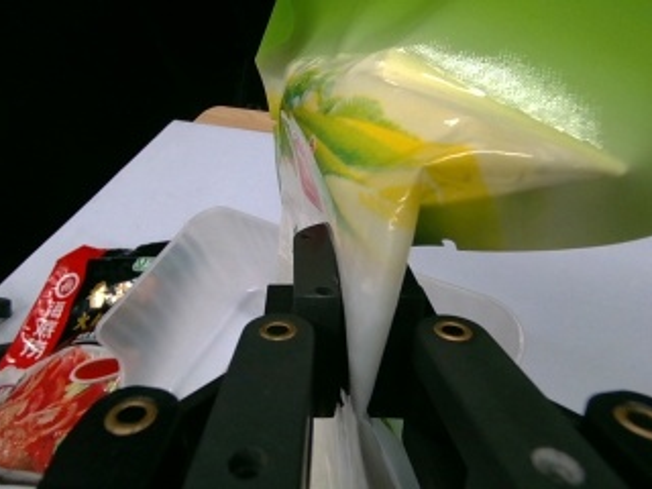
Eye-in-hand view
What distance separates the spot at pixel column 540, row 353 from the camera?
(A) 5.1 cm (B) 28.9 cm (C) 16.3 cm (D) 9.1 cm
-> (B)
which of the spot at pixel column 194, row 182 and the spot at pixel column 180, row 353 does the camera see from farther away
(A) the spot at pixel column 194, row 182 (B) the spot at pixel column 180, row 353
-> (A)
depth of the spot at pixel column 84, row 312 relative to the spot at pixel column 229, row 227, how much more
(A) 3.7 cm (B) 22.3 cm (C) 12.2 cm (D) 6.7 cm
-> (D)
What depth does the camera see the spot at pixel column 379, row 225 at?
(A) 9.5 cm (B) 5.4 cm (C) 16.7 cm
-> (A)
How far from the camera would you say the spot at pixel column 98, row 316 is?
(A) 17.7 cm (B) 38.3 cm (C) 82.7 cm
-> (B)
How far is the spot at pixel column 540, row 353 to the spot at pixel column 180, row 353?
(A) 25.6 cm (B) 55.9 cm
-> (A)
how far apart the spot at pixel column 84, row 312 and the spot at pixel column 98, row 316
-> 2.1 cm
